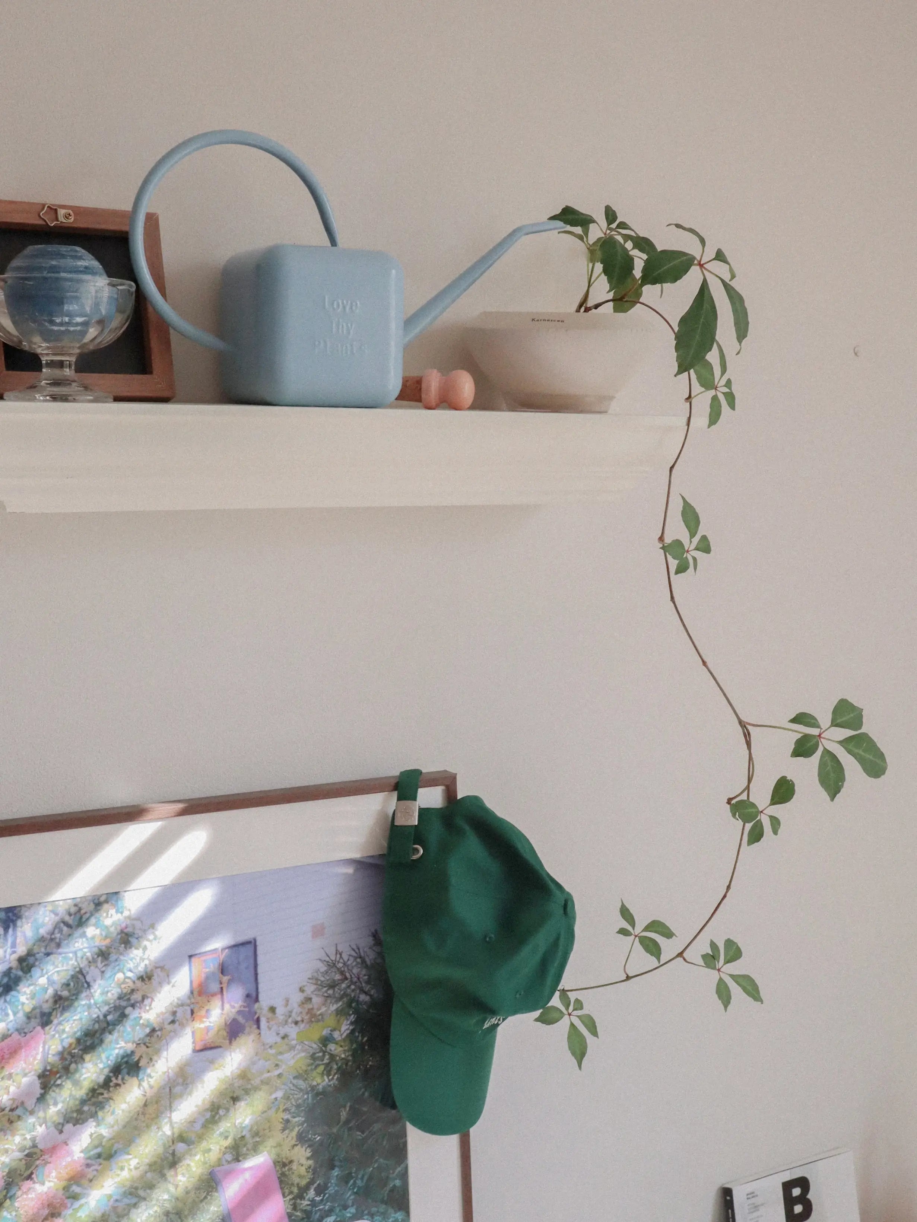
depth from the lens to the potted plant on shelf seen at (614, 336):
1070 mm
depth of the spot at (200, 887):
1107 mm
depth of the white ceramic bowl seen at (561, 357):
1066 mm
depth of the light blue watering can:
957 mm
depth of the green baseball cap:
1103 mm
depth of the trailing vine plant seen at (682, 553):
1225 mm
